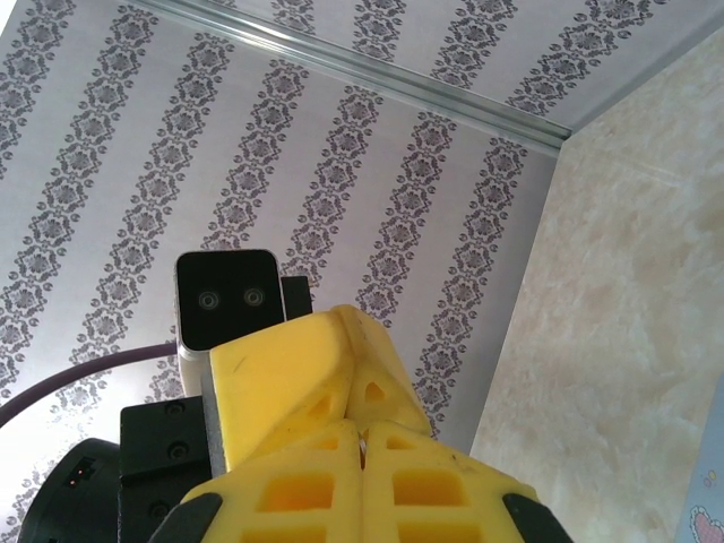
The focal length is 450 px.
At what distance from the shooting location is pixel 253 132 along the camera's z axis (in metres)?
0.748

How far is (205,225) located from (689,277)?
25.61 inches

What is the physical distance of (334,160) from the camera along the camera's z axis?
755 millimetres

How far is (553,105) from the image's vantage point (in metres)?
0.701

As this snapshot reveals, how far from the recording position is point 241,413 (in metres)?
0.097

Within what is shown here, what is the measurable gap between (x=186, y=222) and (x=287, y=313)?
0.606 m

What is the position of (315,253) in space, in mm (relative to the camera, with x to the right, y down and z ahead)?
(-78, -37, 742)

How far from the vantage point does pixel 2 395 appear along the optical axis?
0.699 m

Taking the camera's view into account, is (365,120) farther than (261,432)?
Yes

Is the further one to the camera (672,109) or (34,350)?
(34,350)

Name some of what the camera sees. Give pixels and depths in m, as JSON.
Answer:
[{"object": "key", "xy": [362, 445], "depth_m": 0.079}]

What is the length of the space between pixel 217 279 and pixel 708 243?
1.219 feet

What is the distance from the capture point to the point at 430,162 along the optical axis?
2.510 feet

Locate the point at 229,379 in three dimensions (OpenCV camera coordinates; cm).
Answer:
(-3.1, 2.4, 10.3)

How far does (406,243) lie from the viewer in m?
0.753

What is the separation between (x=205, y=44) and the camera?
2.466ft

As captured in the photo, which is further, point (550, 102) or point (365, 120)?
point (365, 120)

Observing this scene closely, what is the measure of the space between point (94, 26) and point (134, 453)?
856mm
